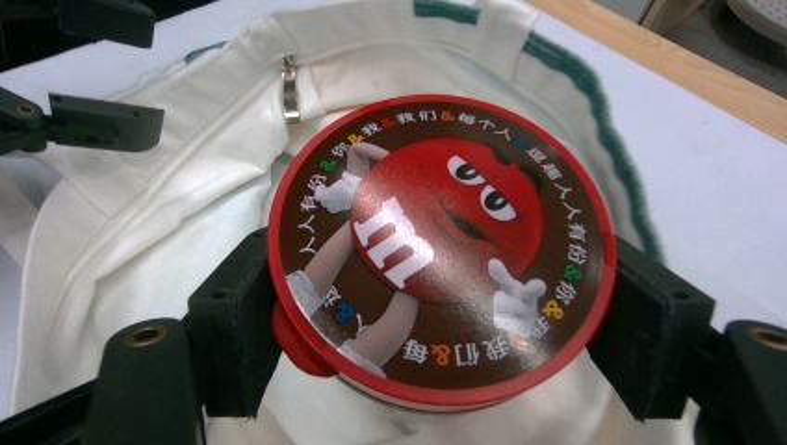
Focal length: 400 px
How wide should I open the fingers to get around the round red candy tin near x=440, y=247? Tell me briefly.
6.6 cm wide.
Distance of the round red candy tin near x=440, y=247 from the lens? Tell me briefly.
Depth: 7.8 cm.
